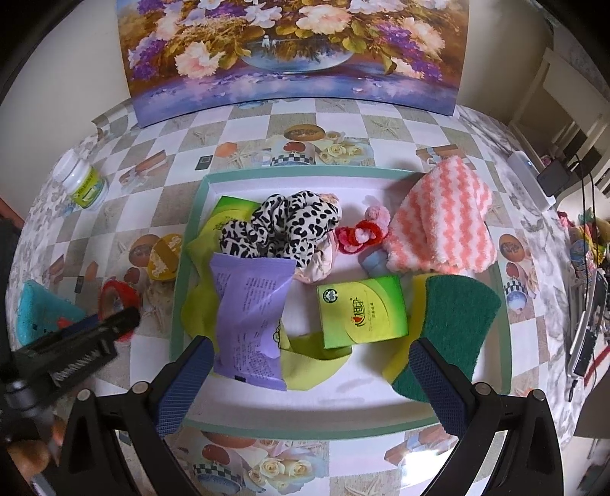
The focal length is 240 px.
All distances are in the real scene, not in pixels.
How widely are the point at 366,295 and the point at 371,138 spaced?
21.7cm

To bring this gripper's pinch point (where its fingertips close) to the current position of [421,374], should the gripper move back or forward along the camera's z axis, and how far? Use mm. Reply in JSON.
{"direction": "back", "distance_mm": 40}

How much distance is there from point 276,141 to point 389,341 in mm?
259

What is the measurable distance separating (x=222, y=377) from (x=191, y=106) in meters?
0.409

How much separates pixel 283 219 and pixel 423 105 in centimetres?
35.2

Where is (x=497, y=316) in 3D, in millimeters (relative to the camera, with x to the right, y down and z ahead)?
(183, 46, 171)

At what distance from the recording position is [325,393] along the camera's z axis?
6.58 inches

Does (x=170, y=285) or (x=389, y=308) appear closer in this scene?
(x=389, y=308)

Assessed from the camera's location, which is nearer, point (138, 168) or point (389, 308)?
point (389, 308)

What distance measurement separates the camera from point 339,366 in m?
0.153

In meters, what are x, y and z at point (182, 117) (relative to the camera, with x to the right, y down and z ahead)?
(-0.220, -0.264, 0.301)

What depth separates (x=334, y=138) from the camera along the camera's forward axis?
10.35 inches

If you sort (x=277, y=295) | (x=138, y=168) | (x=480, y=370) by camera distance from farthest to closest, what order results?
(x=138, y=168)
(x=480, y=370)
(x=277, y=295)

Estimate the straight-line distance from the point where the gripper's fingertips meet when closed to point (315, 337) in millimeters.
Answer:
53

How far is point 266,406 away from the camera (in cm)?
16.3

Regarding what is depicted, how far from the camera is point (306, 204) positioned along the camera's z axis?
0.538 ft

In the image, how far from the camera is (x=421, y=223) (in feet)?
0.614

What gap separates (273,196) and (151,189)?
20.2 centimetres

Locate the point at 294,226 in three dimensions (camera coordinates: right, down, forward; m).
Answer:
(-0.009, -0.026, 0.144)

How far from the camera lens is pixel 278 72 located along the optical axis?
26.3cm

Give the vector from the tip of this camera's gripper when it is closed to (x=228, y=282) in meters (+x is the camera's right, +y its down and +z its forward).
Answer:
(-0.053, -0.028, 0.015)

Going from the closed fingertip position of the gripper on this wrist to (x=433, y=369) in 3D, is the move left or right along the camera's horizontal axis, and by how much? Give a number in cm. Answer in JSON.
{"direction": "right", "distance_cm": 5.0}

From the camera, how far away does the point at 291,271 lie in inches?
5.62

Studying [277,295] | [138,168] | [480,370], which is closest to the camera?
[277,295]

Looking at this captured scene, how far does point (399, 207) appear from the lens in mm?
225

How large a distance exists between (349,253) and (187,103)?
374 mm

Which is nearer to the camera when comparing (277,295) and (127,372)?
(277,295)
